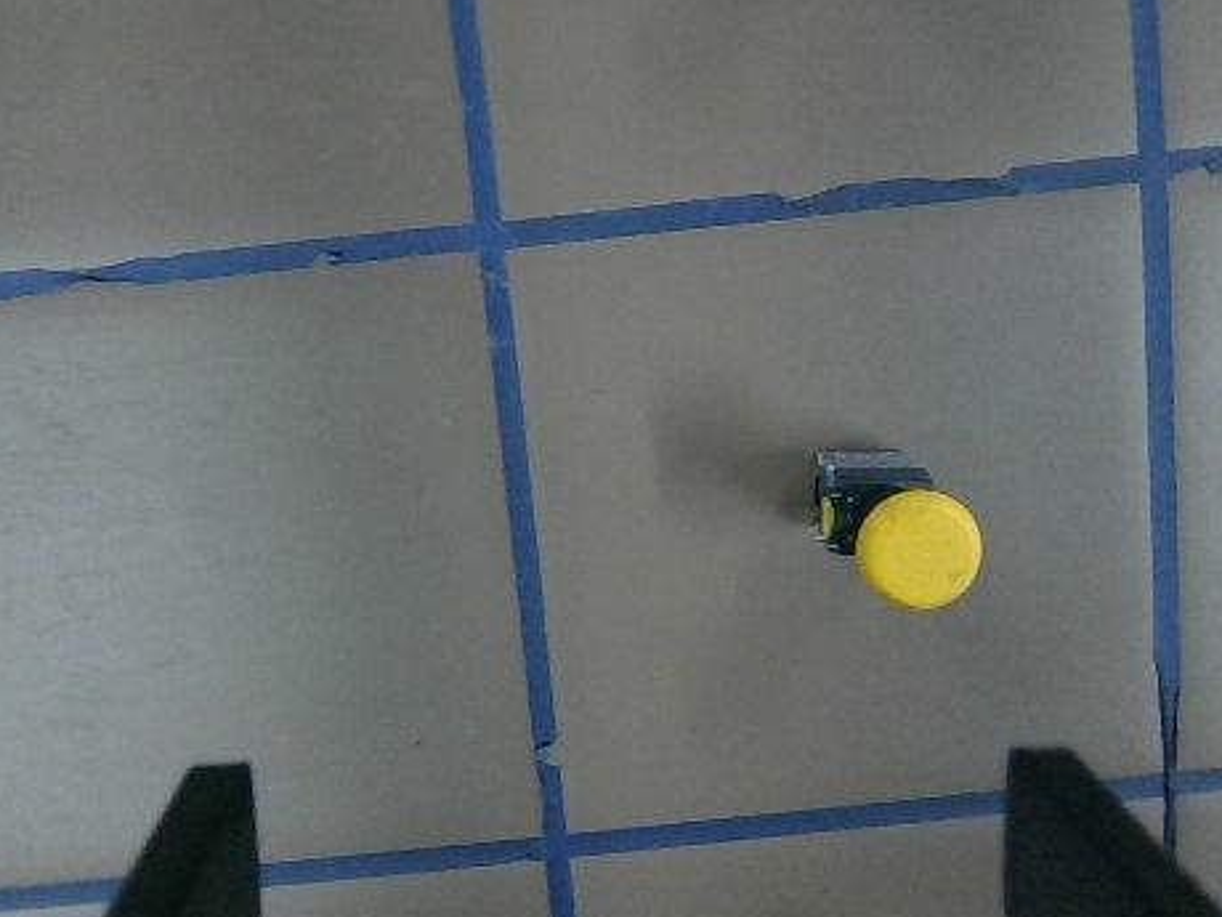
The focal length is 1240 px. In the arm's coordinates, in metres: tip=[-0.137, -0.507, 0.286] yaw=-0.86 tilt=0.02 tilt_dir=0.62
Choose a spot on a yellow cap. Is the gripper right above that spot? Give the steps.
Yellow cap: at (917, 540)
Going straight down, the gripper lands at: (565, 422)
Error right in the picture ≈ 0.107 m
Error up in the picture ≈ -0.027 m
Picture right, in the arm's axes = (cos(yaw), sin(yaw)) = (cos(-0.86), sin(-0.86)) = (0.652, -0.758)
Picture up, in the arm's axes = (-sin(yaw), cos(yaw)) = (0.758, 0.652)
Move = error right · picture right + error up · picture up = 0.107 · (0.652, -0.758) + (-0.027) · (0.758, 0.652) = (0.049, -0.099) m
Target = tip + move = (-0.137, -0.507) + (0.049, -0.099) = (-0.088, -0.606) m
Length of the move = √(0.049² + (-0.099)²) = 0.110 m
Lined up (within 0.02 m)? 0.110 ≥ 0.02, so no
